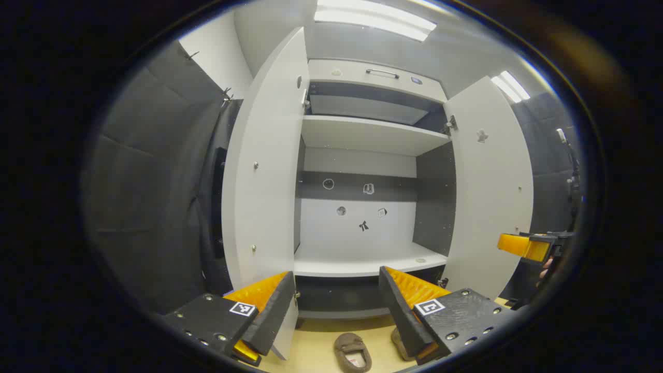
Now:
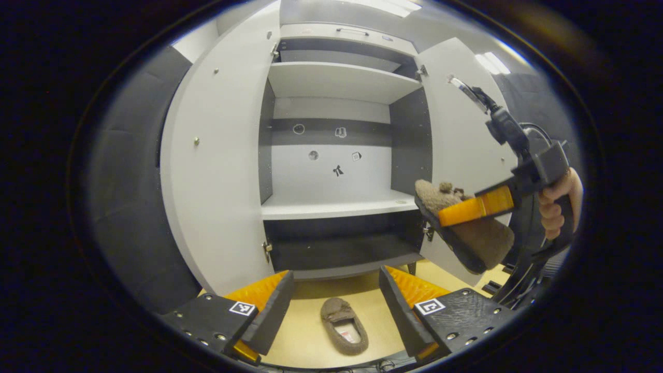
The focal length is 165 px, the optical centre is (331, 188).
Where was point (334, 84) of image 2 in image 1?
[364, 140]
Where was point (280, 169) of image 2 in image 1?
[309, 224]
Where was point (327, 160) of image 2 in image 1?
[354, 216]
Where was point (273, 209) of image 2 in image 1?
[303, 264]
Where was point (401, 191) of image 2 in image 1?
[423, 246]
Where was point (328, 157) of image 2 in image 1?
[355, 213]
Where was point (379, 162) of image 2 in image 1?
[404, 218]
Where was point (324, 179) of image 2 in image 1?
[350, 236]
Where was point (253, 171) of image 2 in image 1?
[288, 238]
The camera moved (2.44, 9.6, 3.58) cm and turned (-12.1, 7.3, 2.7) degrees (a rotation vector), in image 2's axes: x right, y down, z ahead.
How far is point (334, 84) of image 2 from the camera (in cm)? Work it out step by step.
In image 1: (364, 140)
Lens distortion: too large to triangulate
Estimated depth ≈ 44.7 cm
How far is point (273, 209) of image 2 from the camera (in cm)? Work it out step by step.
In image 1: (303, 264)
Lens distortion: too large to triangulate
Estimated depth ≈ 38.9 cm
